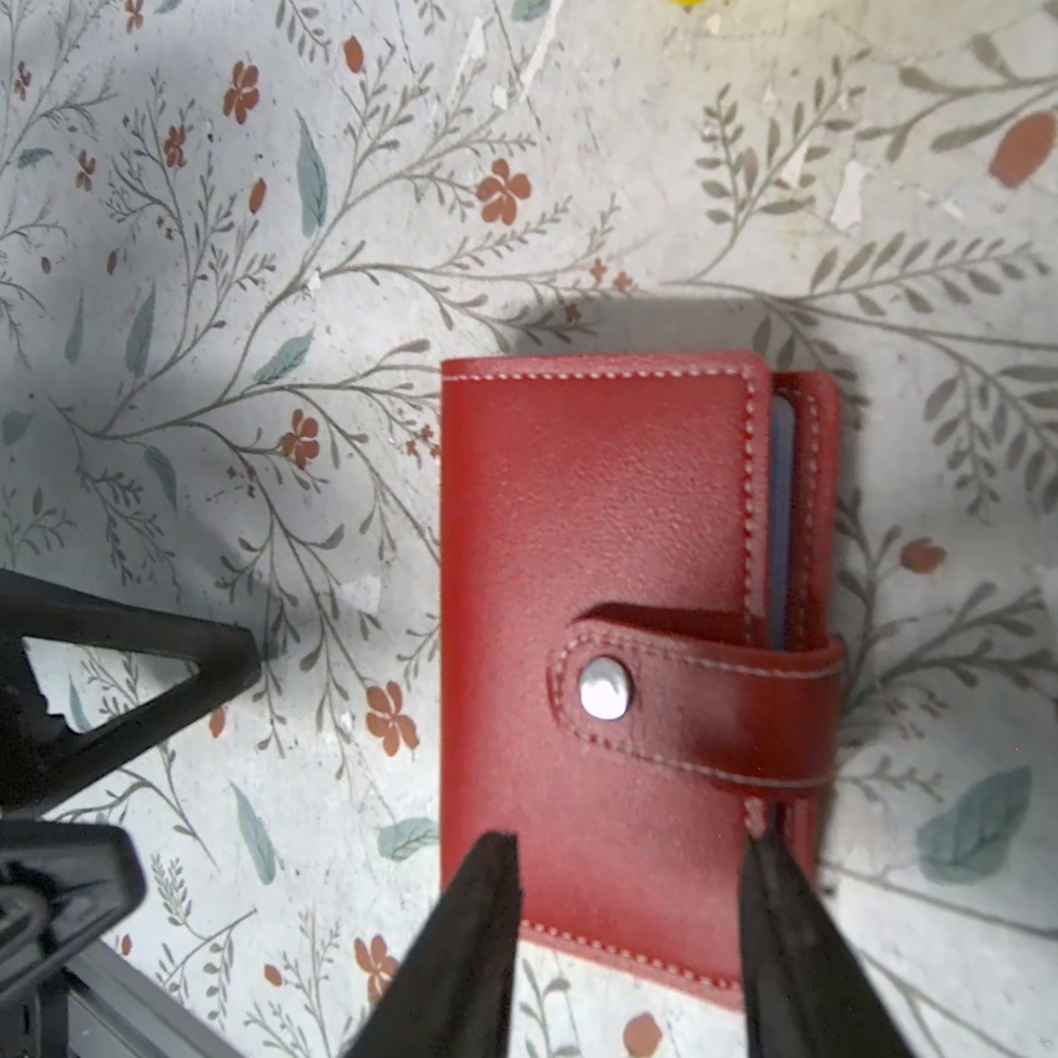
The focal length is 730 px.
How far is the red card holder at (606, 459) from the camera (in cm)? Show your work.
Actual size ~ 10.2 cm
Opposite edges: (641, 356), (641, 975)
Size in the image = 975 - 356 = 619 px
Distance from the camera = focal length * actual size / size in the image = 730 * 10.2 / 619 = 12.0 cm
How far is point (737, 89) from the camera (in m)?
0.132
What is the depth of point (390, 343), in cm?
18.0
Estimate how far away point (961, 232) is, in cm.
11.4
